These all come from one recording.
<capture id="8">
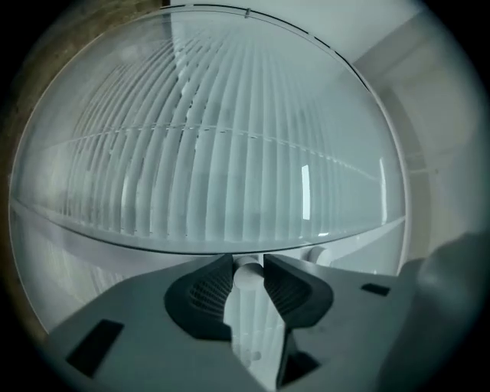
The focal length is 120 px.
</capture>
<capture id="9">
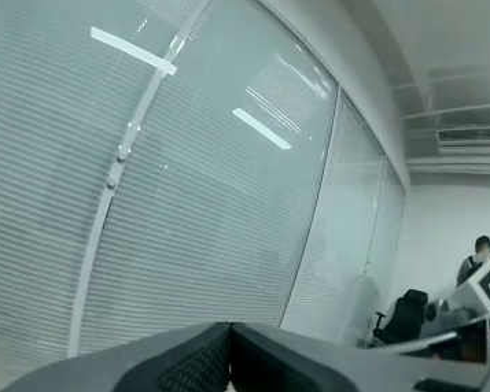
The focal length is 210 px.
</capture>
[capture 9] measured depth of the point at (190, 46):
863 millimetres.
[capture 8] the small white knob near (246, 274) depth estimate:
101 millimetres.
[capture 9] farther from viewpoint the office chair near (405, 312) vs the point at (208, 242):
The office chair near (405, 312).
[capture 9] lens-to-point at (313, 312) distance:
1490 millimetres.
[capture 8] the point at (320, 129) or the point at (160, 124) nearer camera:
The point at (160, 124).
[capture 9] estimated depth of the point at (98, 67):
636 millimetres.
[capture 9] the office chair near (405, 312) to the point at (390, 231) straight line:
1325 millimetres.
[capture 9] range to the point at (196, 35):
881 millimetres.
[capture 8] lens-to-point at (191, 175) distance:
114 millimetres.
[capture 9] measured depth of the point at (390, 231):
2635 millimetres.
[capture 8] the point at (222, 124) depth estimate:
127 millimetres.
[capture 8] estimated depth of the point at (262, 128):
142 millimetres.
